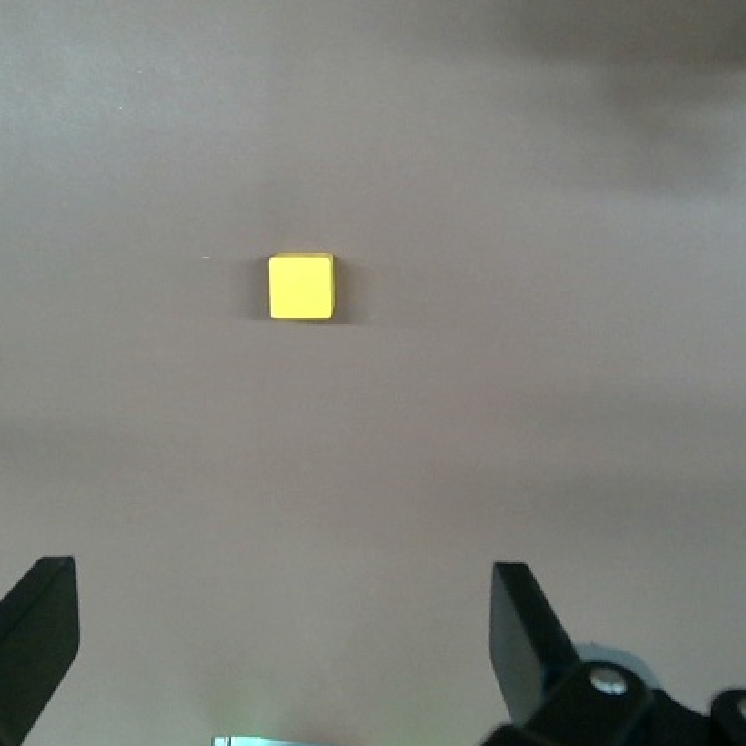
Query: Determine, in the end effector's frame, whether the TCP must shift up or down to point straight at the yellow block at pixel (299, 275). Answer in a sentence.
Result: To aim directly at the yellow block at pixel (299, 275), the end effector must shift, in its own frame, up.
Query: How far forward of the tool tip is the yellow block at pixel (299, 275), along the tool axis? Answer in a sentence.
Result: Along the tool axis, the yellow block at pixel (299, 275) sits beyond the tool tip by 41.0cm.
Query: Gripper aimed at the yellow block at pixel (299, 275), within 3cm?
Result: no
